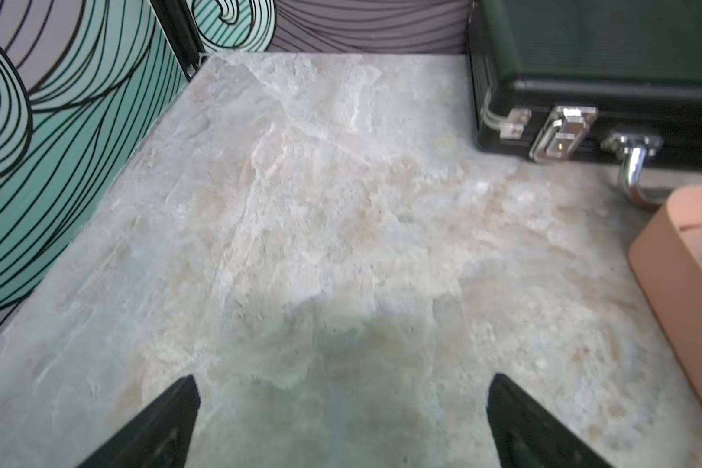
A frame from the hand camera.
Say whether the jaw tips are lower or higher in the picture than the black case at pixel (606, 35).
Lower
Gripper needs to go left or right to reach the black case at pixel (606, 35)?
Right
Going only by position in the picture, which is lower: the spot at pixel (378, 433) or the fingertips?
The spot at pixel (378, 433)
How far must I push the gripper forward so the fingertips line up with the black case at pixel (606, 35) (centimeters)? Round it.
20 cm
